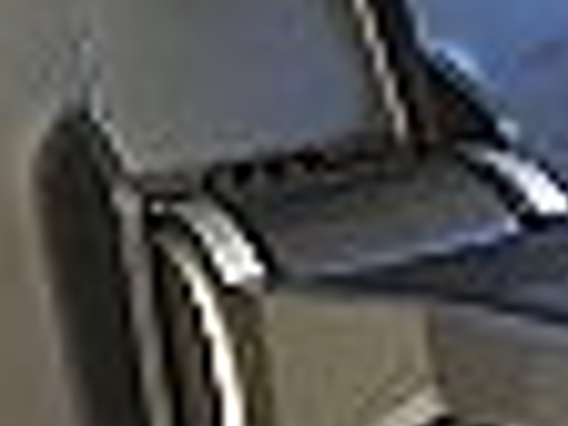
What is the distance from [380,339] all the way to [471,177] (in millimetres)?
144

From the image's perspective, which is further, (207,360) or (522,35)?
(522,35)

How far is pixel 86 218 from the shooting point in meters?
0.401

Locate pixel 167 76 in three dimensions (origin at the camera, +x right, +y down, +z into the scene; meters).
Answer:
(-0.062, -0.073, 0.482)

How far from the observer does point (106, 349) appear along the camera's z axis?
404 millimetres

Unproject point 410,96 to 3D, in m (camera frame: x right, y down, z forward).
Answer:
(0.070, -0.066, 0.529)

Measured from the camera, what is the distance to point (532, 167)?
1.472ft

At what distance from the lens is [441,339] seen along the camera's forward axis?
11.60 inches

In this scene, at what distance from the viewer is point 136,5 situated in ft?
1.579

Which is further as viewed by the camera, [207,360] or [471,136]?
[471,136]

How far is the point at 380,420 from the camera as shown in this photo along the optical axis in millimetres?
324

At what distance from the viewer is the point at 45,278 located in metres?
0.406

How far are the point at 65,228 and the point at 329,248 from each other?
117mm

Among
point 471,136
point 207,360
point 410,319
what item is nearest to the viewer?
point 410,319

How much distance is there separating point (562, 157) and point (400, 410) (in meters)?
0.289

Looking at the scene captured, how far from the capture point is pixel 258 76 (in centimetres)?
50.8

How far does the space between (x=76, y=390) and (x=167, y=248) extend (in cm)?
8.3

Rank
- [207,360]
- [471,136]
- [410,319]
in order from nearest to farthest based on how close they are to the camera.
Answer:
[410,319]
[207,360]
[471,136]

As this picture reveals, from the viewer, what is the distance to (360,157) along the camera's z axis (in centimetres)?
52.9

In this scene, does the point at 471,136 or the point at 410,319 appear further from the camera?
the point at 471,136

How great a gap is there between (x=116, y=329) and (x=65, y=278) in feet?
0.106

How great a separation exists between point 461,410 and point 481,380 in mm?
15

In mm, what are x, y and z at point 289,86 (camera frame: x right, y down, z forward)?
(2, -71, 516)
